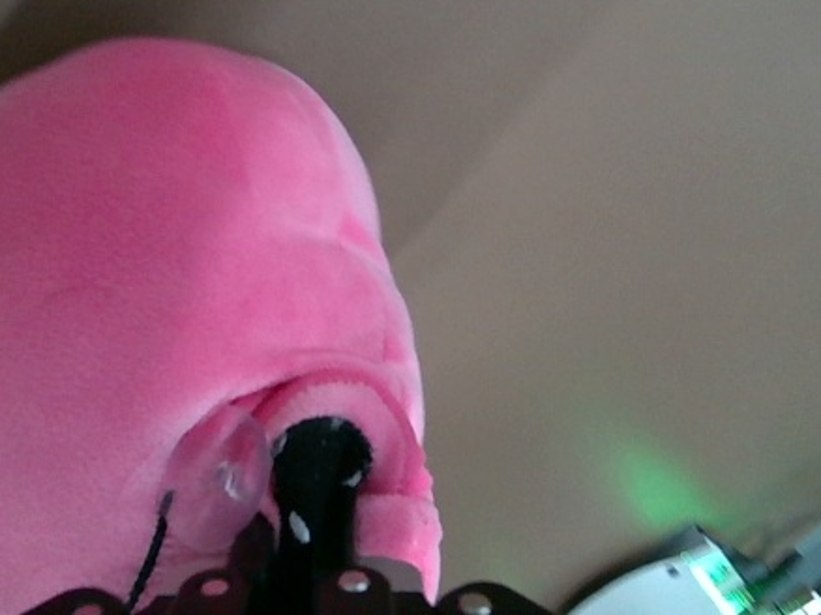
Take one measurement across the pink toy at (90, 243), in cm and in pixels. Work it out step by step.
Real size ≈ 12.2 cm
Edges: (70, 57), (128, 588)
Size in pixels = √((128 − 70)² + (588 − 57)²) = 534 px
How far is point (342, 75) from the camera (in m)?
0.246
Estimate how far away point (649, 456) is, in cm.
47.4
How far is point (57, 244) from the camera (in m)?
0.152
